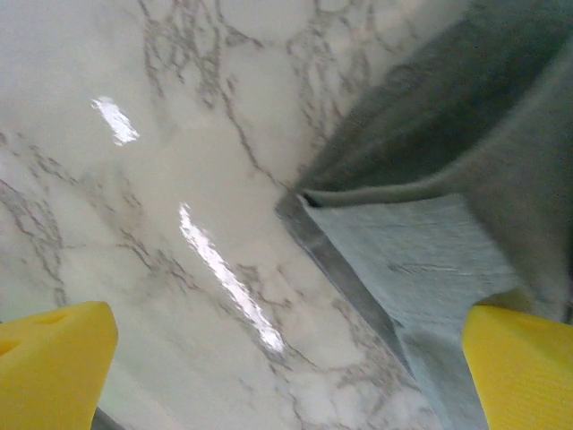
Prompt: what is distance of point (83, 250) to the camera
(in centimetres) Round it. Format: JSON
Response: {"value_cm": 11}

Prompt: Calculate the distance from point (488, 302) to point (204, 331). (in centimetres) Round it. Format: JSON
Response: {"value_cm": 9}

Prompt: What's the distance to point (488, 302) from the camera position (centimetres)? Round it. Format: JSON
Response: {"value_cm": 9}

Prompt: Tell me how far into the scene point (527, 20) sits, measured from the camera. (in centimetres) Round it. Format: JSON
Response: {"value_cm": 9}

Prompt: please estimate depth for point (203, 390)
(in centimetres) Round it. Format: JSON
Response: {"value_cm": 14}

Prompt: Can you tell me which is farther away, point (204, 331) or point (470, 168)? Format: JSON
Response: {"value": "point (204, 331)"}

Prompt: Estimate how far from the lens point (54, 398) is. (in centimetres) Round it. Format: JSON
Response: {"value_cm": 7}

